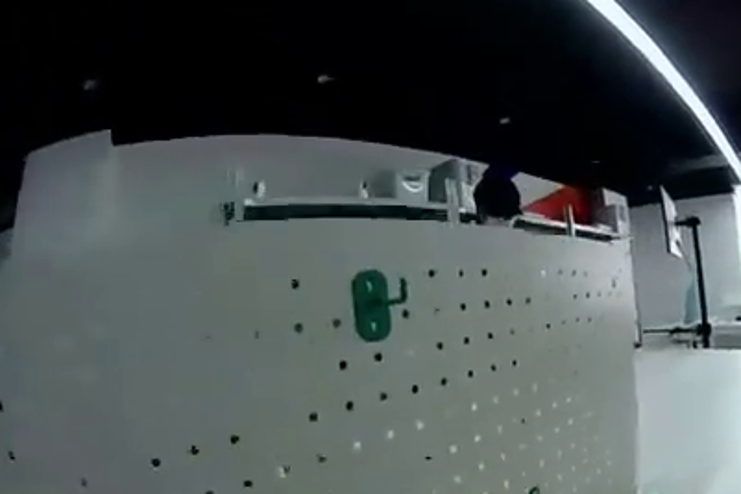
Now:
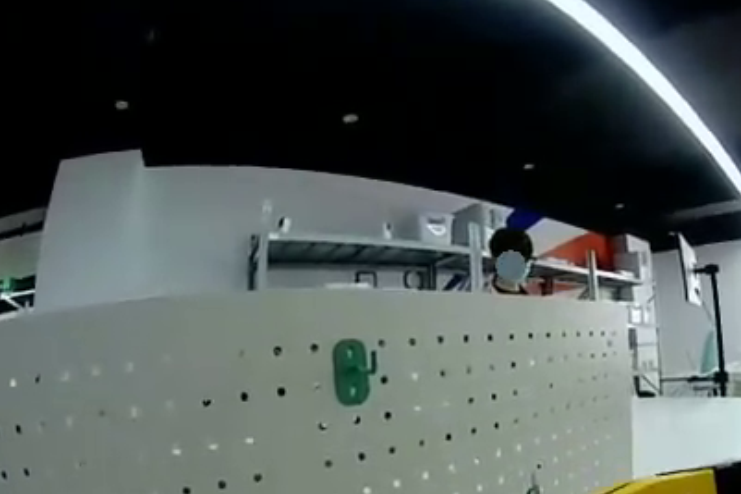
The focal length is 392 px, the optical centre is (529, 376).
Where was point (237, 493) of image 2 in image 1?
[252, 446]
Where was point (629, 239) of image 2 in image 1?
[606, 194]
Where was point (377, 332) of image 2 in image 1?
[397, 263]
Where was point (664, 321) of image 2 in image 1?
[643, 273]
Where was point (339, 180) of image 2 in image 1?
[313, 142]
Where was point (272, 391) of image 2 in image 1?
[289, 328]
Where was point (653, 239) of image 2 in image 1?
[630, 194]
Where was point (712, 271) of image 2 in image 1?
[693, 223]
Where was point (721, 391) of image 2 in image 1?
[703, 343]
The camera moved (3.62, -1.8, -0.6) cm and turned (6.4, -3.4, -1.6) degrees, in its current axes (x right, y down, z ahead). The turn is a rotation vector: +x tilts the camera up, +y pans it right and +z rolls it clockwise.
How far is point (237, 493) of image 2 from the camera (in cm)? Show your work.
Same point in image 1: (252, 446)
Lens distortion: too large to triangulate
Depth ~ 18.5 cm
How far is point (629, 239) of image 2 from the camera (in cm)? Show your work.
Same point in image 1: (606, 194)
Lens distortion: too large to triangulate
Depth ~ 470.2 cm
